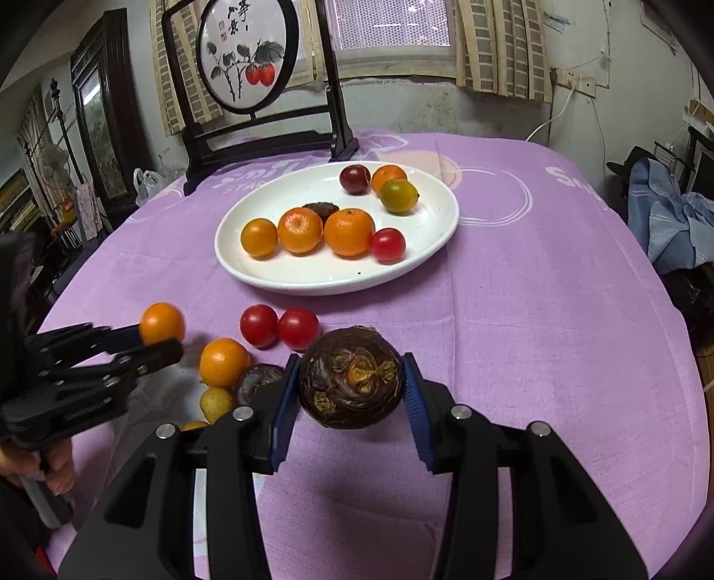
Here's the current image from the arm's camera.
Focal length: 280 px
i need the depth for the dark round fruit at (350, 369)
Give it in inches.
4.1 inches
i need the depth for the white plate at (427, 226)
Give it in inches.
10.6 inches
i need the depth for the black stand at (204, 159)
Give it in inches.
19.8 inches
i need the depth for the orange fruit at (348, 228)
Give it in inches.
9.0 inches
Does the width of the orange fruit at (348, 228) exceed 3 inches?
no
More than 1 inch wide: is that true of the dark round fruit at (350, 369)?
yes
